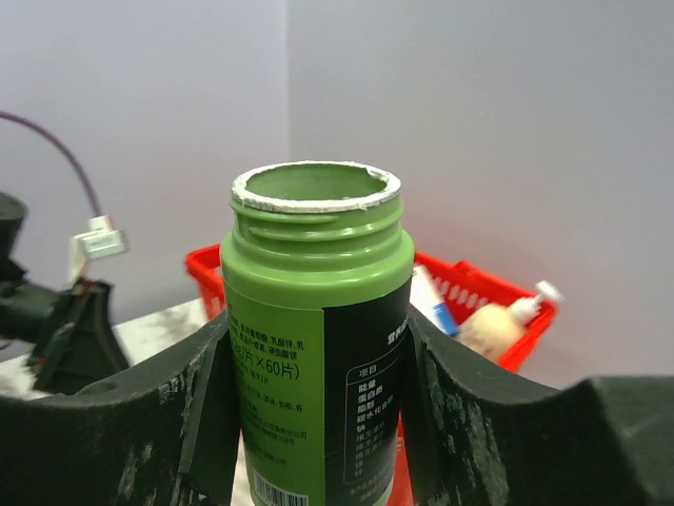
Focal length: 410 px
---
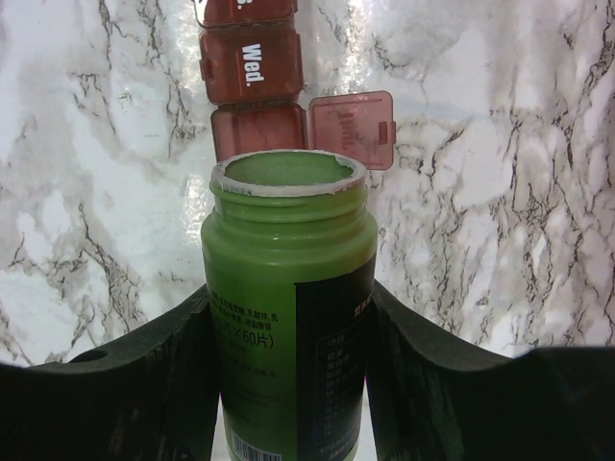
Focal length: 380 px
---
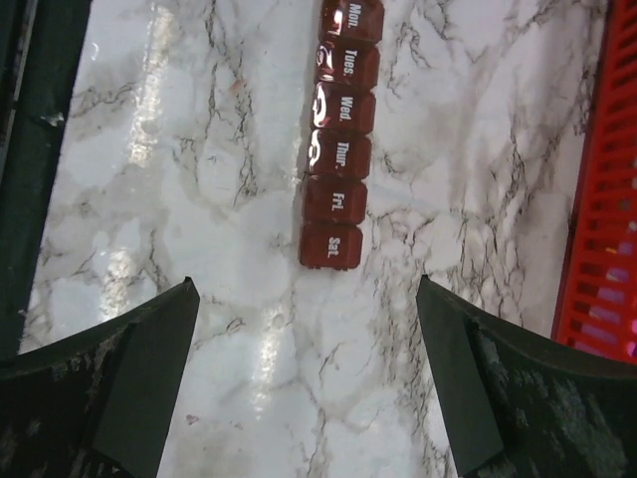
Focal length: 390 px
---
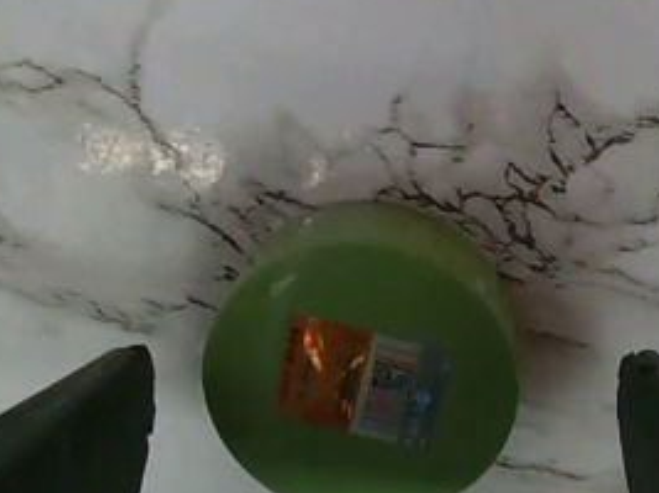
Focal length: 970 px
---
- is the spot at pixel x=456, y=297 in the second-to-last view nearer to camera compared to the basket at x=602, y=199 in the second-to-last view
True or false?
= True
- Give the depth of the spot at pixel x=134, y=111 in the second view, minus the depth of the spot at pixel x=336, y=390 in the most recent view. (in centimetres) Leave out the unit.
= 2.7
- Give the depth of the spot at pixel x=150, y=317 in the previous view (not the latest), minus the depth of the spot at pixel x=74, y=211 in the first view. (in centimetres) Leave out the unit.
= -64.0
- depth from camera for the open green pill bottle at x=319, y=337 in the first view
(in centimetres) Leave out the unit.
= 8.9
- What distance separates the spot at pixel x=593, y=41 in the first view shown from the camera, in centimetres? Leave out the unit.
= 48.7
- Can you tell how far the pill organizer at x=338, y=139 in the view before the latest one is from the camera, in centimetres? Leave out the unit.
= 24.2
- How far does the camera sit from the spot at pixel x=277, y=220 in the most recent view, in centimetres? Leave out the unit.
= 16.0
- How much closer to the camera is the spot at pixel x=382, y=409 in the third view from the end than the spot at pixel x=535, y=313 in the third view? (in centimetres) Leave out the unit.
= 20.4
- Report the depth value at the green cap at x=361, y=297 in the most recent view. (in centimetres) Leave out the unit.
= 14.2
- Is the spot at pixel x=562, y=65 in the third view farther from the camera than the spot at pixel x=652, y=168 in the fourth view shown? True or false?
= True
